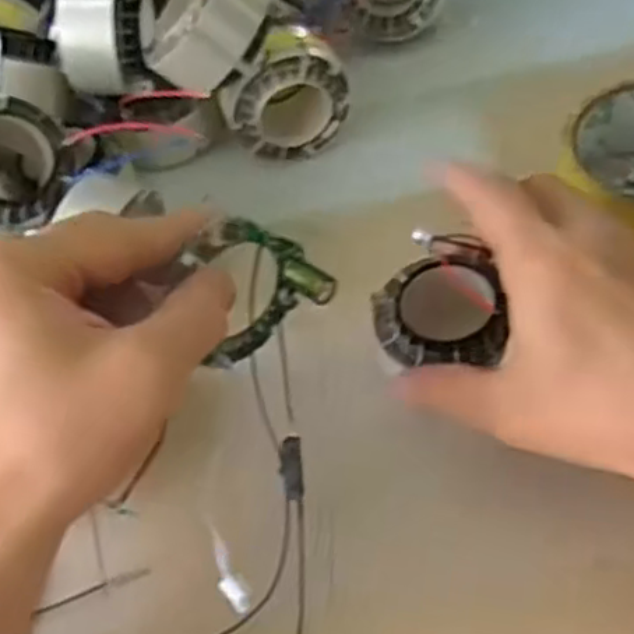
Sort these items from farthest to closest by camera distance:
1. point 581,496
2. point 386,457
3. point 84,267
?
point 386,457, point 581,496, point 84,267

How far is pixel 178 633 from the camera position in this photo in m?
0.370

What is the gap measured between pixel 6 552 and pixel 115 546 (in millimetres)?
108

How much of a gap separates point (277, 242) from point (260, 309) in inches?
1.12

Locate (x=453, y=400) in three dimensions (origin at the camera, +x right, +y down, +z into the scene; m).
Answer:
(0.053, 0.033, 0.352)

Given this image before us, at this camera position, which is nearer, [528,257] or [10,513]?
[10,513]

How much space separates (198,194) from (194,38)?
94 millimetres

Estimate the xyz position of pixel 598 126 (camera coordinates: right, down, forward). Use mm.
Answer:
(143, -96, 463)

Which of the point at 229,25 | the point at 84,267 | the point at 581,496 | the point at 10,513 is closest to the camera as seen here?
the point at 10,513

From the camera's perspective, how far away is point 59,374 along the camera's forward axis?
26.6 cm

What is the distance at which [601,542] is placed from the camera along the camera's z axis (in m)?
0.356

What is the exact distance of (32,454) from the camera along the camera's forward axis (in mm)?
264

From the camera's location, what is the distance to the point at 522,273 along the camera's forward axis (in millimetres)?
324

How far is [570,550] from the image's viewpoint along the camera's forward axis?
35.7 centimetres

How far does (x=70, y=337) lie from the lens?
0.887 ft

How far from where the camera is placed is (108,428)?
269mm

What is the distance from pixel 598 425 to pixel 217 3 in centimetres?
26.5

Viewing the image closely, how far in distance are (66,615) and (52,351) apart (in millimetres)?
147

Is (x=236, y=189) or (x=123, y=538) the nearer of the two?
(x=123, y=538)

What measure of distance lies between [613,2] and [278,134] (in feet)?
0.813

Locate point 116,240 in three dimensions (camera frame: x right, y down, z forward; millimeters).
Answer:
(-67, -25, 305)

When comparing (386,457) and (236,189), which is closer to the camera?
(386,457)

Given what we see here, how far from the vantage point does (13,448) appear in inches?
10.39
